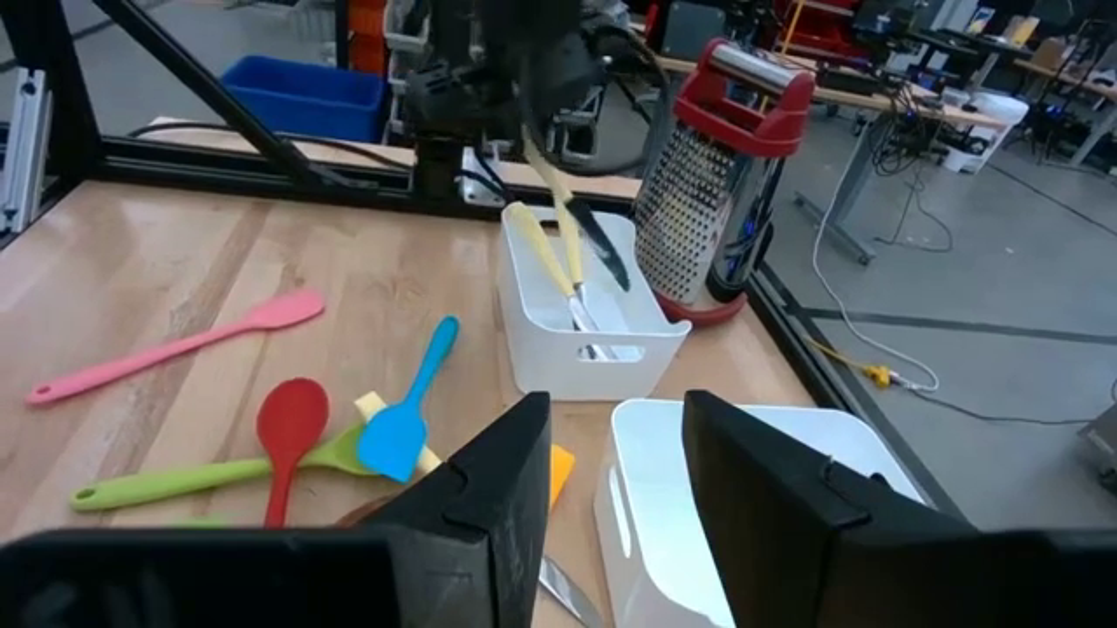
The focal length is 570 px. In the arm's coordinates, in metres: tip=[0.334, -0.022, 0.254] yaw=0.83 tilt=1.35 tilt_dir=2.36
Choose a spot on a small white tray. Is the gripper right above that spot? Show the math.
Small white tray: at (585, 306)
Spot straight below the gripper: below the picture
Offset right in the picture ≈ 0.046 m
Offset up in the picture ≈ 0.362 m
Picture right, in the arm's axes = (cos(yaw), sin(yaw)) = (cos(0.83), sin(0.83)) = (0.675, 0.738)
Picture up, in the arm's axes = (-sin(yaw), cos(yaw)) = (-0.738, 0.675)
Move = offset right * picture right + offset up * picture up = 0.046 * (0.675, 0.738) + 0.362 * (-0.738, 0.675) = (-0.236, 0.278) m
New position = tip + move = (0.334, -0.022) + (-0.236, 0.278) = (0.098, 0.256) m
Length of the move = sqrt((-0.236)^2 + 0.278^2) = 0.365 m
Lined up (within 0.02 m)? 0.365 >= 0.02, so no
